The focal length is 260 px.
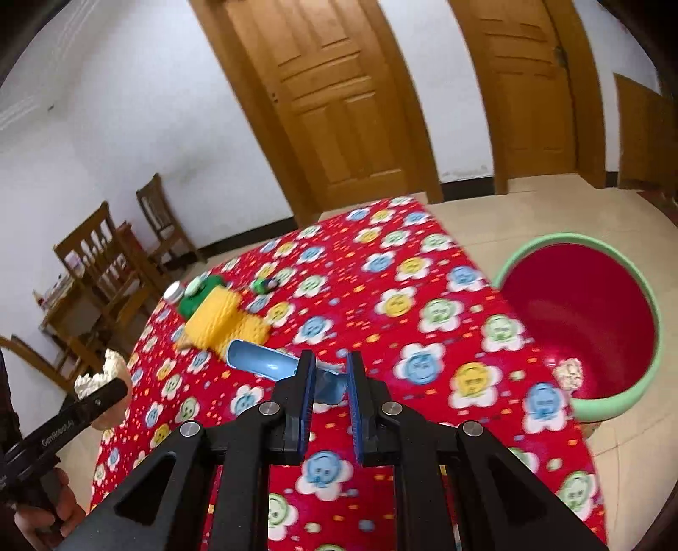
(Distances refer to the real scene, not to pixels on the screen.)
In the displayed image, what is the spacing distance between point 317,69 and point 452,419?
1.761 m

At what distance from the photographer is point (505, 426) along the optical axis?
0.123 metres

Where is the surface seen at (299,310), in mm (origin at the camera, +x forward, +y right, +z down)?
(292, -38, 24)

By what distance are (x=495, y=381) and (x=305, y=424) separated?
0.482 feet

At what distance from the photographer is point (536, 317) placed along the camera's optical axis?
1.027ft

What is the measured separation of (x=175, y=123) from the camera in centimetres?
129.7

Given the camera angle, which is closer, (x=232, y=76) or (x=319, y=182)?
(x=232, y=76)

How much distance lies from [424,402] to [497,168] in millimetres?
1589

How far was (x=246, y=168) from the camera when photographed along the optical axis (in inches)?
59.96

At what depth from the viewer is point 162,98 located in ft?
3.771

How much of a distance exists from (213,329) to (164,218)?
2.103 meters

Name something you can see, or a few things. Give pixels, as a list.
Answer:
- bin (593, 322)

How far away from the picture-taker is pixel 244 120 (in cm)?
128.1

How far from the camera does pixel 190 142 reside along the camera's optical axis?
1402 mm

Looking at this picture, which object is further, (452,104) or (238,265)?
(452,104)

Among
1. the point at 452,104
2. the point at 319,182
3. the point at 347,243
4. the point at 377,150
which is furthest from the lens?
the point at 319,182

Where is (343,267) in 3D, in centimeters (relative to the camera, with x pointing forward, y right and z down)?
(32.1, 1.3, -2.7)

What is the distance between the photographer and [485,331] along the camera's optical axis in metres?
0.182
